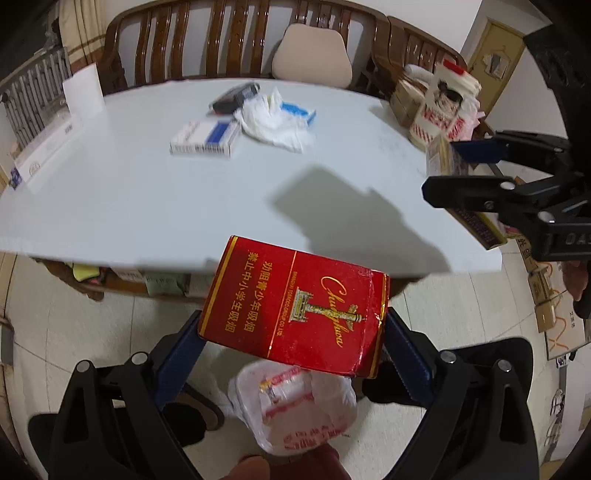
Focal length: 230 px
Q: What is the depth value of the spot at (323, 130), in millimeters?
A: 329 mm
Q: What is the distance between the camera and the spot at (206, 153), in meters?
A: 0.255 m
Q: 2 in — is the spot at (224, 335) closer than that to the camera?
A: no
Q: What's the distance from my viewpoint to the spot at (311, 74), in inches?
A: 34.6 in
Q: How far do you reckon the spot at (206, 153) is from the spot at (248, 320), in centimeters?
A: 24.0 cm
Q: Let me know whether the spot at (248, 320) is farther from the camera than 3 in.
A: yes
